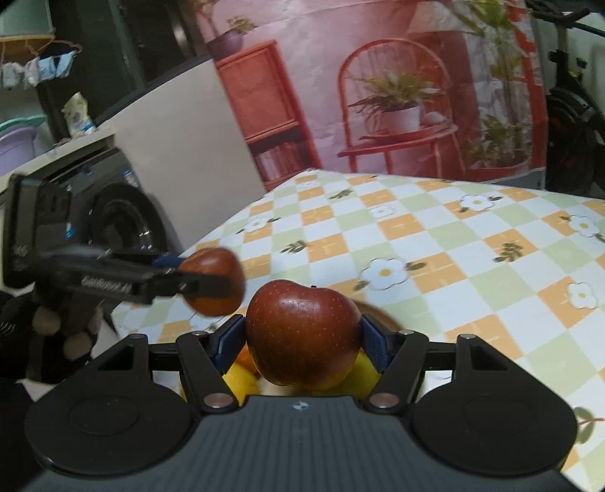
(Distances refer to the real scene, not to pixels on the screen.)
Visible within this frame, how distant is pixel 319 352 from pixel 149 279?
11.7 cm

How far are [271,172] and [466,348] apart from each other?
91.6 centimetres

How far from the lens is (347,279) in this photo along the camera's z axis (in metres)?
0.33

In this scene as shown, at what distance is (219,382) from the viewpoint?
0.213 ft

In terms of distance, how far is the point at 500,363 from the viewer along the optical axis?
6.3 cm

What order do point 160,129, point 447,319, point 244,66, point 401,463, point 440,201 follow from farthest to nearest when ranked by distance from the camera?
point 160,129
point 244,66
point 440,201
point 447,319
point 401,463

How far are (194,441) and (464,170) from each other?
1147 mm

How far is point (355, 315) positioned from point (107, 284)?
150 millimetres

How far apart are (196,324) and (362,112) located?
80.9cm

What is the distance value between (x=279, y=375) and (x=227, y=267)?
0.13 metres

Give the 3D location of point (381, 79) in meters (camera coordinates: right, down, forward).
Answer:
(0.263, -0.550, 0.770)

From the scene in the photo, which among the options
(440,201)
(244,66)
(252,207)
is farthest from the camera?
(244,66)

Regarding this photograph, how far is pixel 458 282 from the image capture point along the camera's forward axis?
261mm

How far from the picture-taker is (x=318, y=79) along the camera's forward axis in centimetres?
77.3

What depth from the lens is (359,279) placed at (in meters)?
0.32

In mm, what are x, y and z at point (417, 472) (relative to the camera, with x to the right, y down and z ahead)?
(20, 38, 34)

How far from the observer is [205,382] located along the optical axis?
0.210 ft

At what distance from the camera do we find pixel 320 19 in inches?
26.06

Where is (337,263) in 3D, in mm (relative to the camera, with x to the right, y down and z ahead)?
(47, 18, 358)

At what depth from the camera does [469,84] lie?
29.60 inches

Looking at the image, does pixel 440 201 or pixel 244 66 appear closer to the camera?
pixel 440 201

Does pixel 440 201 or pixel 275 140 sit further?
pixel 275 140

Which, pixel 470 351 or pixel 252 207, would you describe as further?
pixel 252 207
